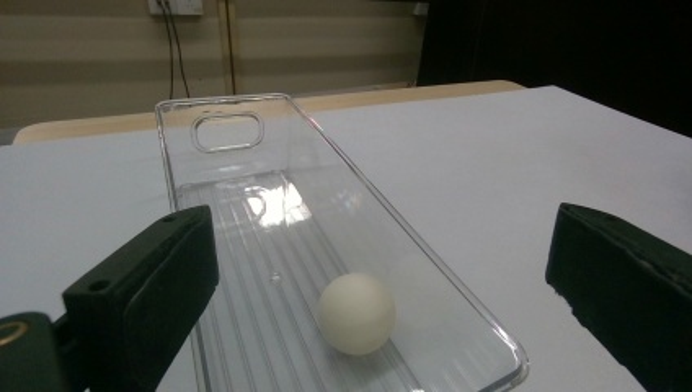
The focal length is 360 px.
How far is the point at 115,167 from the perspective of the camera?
0.31 meters

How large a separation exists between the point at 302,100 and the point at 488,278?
389mm

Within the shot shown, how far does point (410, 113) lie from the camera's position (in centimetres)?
47.3

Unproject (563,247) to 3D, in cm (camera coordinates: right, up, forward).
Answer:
(5.3, -1.2, 8.5)

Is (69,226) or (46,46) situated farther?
(46,46)

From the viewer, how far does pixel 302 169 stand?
11.48 inches

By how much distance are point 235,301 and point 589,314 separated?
0.19 m

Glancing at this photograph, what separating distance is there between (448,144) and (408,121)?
0.220 feet

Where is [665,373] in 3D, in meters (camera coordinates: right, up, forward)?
(0.056, -0.031, 0.062)

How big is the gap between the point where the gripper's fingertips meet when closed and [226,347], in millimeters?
130

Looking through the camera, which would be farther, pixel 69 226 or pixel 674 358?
pixel 69 226

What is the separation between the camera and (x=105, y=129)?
1.347ft

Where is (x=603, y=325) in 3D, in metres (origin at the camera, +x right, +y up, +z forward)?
(0.054, -0.027, 0.074)

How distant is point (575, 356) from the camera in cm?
20.4

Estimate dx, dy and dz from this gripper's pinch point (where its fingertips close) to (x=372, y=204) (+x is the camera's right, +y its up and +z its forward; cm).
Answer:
(0.5, 0.3, 8.0)

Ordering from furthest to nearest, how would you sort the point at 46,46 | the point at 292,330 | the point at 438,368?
the point at 46,46
the point at 292,330
the point at 438,368

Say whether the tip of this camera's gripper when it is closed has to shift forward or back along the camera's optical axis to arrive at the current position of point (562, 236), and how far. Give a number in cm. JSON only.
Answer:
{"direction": "back", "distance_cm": 2.8}

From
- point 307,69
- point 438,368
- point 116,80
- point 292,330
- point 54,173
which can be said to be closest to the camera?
point 438,368

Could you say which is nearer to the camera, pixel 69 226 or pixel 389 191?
pixel 69 226

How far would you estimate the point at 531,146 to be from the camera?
0.43 metres

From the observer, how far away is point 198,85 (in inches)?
56.87

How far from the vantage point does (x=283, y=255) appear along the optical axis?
0.25 metres

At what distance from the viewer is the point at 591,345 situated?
0.21 m

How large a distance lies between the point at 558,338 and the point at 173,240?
0.754 ft

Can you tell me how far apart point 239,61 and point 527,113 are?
50.13 inches

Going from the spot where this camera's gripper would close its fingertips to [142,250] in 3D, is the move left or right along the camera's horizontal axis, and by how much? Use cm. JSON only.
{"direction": "left", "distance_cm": 4.8}

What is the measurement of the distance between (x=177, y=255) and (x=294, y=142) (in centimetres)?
22.9
